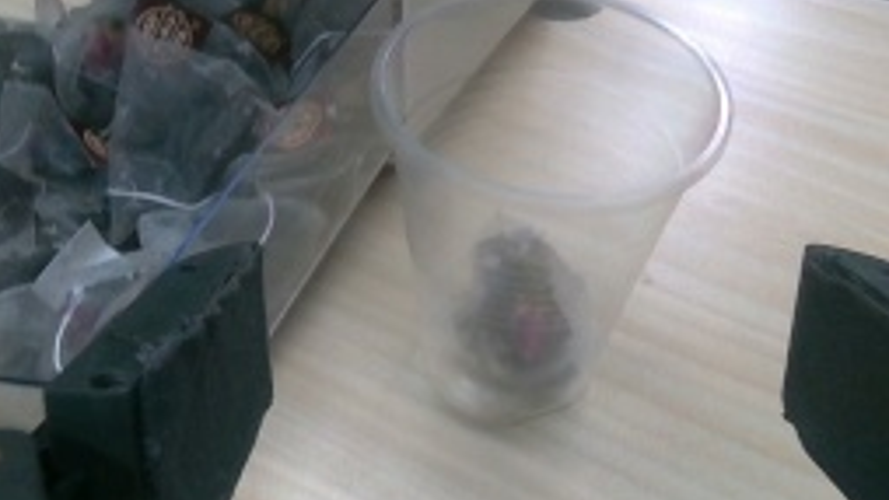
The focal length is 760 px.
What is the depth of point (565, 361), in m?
0.181
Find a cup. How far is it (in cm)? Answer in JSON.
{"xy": [554, 103], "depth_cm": 19.2}
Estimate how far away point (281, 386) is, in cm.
20.6
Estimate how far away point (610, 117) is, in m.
0.184
